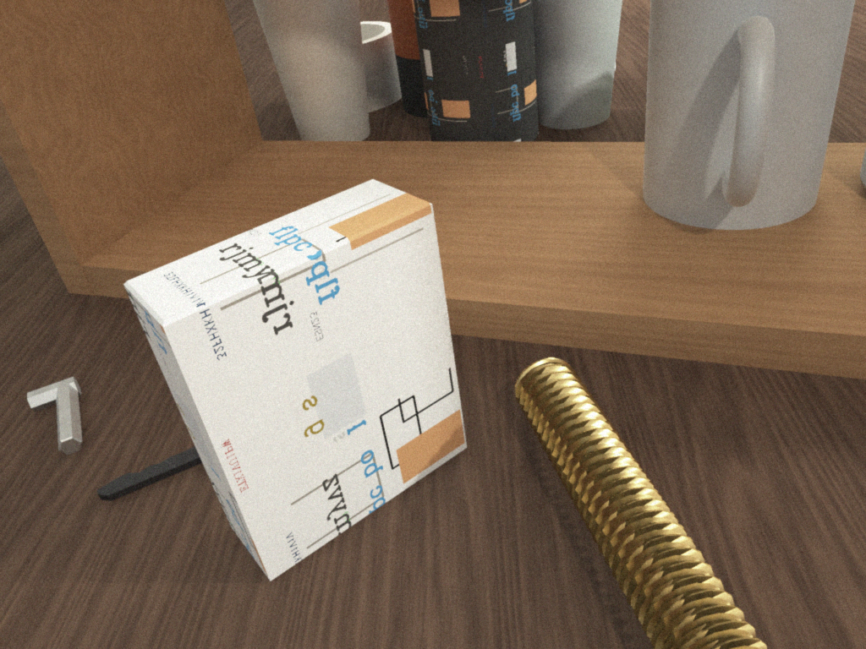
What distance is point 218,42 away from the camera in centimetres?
39.8

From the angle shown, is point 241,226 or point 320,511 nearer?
point 320,511

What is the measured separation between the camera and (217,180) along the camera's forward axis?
39.6cm

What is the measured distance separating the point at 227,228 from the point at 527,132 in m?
0.181

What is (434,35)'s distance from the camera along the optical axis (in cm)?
37.5

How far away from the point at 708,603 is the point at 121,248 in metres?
0.299

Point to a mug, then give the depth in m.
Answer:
(709, 101), 0.252 m

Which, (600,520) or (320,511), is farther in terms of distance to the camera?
(320,511)

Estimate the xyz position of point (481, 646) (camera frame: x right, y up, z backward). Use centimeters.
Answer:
(1.1, -7.5, -16.3)

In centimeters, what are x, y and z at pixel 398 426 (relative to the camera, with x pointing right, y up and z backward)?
(-0.9, -2.8, -19.3)

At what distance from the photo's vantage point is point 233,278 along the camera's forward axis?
0.151 m

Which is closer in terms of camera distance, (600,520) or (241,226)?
(600,520)

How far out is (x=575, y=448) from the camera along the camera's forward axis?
0.181 m

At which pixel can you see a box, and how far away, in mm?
(310,365), 166 mm

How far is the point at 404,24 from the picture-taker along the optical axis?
0.461 m

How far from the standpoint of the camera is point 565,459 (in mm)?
182

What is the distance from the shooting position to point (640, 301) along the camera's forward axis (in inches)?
9.54

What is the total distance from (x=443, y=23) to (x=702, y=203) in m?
0.177

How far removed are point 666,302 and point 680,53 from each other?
0.091 metres
